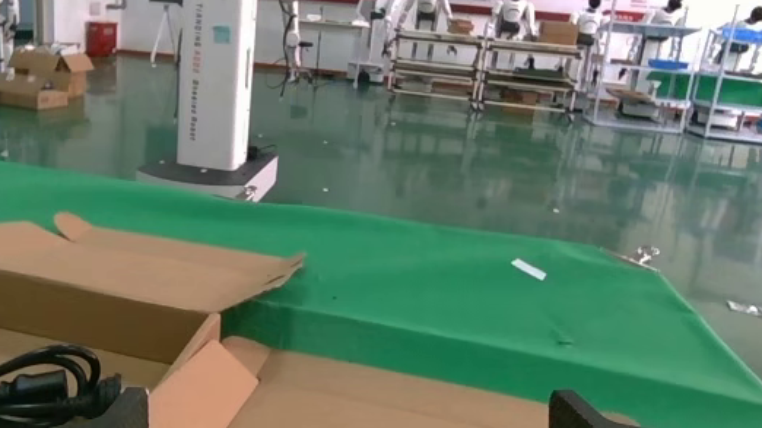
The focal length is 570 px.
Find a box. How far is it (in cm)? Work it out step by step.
Pixel: (553, 31)
Opposite edges: (541, 31), (577, 35)
Apparent size = sqrt((577 - 541)^2 + (35 - 31)^2) = 36 px
Actual size ≈ 34.5 cm
Distance from the camera = focal length * actual size / apparent size = 570 * 34.5 / 36 = 546.2 cm
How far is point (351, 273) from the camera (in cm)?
62.5
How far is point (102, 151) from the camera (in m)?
3.711
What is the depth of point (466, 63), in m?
6.020
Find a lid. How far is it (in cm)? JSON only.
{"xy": [203, 279], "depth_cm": 55.9}
